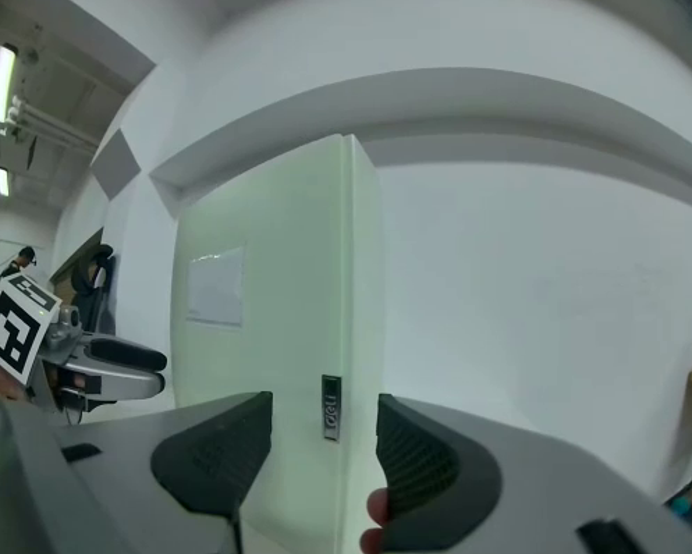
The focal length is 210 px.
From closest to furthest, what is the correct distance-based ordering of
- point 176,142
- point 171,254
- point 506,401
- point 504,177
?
point 506,401
point 504,177
point 176,142
point 171,254

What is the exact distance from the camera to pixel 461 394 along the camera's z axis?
1.270ft

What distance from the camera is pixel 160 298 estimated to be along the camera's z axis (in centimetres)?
63.9

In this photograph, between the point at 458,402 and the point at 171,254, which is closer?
the point at 458,402

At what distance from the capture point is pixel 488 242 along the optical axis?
1.385 feet

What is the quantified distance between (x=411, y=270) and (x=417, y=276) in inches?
0.68

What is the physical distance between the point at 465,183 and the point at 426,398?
1.645 ft

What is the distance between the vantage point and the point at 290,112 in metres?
0.47

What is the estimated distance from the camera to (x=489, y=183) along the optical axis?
43.8cm

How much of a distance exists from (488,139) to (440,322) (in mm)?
488

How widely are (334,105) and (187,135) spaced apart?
19.68 inches

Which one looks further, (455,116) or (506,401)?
(455,116)

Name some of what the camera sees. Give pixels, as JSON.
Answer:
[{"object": "small dark tag", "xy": [332, 405]}]

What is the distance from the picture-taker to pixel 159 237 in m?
0.65

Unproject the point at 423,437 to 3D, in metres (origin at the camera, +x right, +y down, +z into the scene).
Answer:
(0.030, 0.059, 0.064)

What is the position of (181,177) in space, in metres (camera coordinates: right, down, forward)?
(-0.638, -0.407, 0.656)

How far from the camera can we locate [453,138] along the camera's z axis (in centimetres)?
47.3

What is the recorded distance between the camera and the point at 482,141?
17.85 inches
